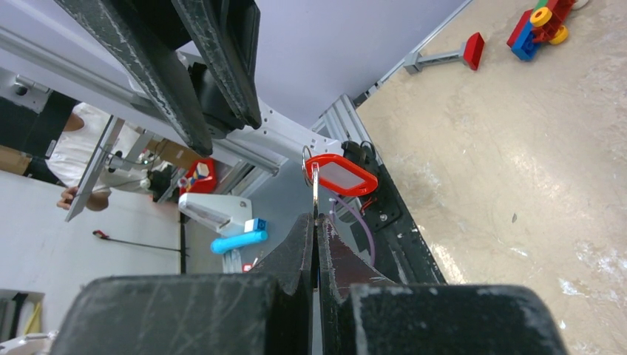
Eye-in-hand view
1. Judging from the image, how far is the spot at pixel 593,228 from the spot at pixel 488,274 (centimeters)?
14.6 cm
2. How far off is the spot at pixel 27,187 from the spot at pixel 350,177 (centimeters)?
276.8 cm
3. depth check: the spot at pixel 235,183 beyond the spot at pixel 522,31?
Yes
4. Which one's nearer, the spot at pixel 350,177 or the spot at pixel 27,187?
The spot at pixel 350,177
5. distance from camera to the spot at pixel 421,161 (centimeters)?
63.2 cm
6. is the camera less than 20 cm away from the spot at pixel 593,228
No
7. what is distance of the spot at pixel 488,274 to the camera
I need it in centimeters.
48.3 cm
